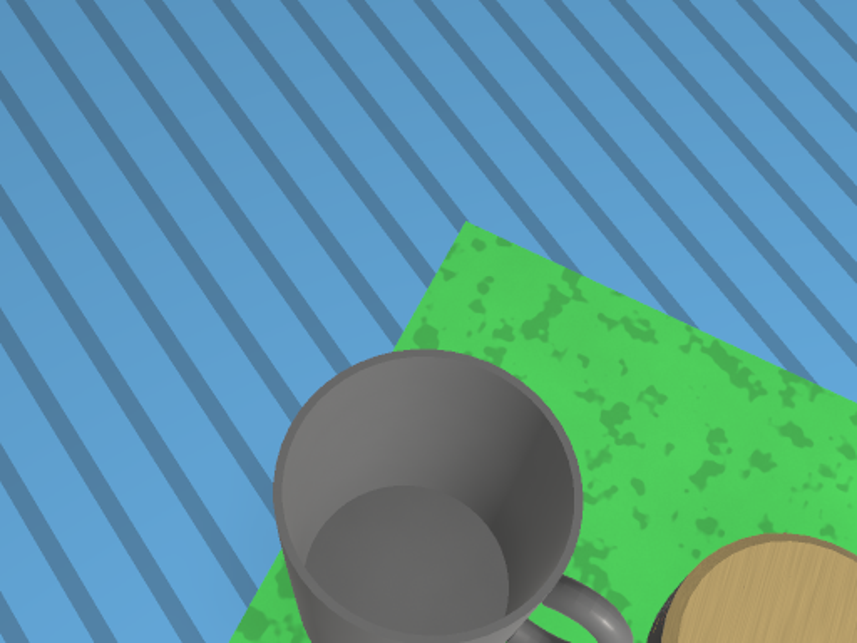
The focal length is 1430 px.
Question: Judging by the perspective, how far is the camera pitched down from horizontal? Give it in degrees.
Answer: 63

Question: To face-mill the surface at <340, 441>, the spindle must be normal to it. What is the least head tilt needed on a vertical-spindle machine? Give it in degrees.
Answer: 86

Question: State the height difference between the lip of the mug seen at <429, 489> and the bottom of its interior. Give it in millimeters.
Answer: 91

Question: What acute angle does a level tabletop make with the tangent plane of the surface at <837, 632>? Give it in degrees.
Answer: 0

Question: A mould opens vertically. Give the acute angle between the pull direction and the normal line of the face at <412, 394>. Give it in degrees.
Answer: 87

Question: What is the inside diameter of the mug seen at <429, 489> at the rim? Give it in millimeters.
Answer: 79

